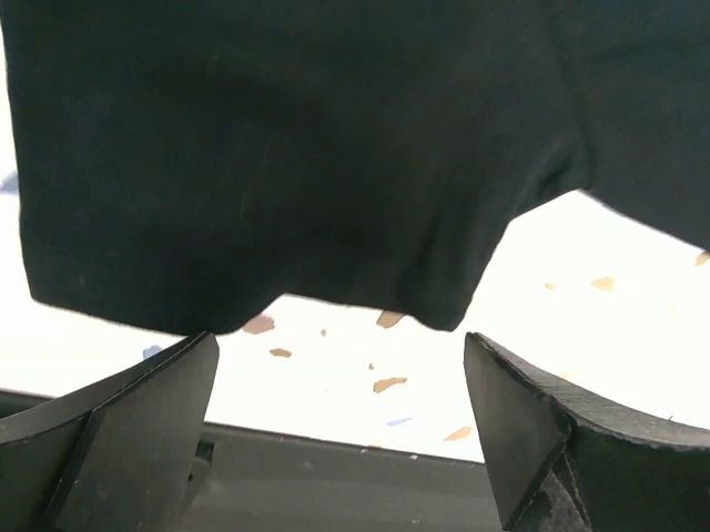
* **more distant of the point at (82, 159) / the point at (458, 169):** point at (458, 169)
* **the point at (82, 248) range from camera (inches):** 6
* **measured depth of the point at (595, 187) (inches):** 7
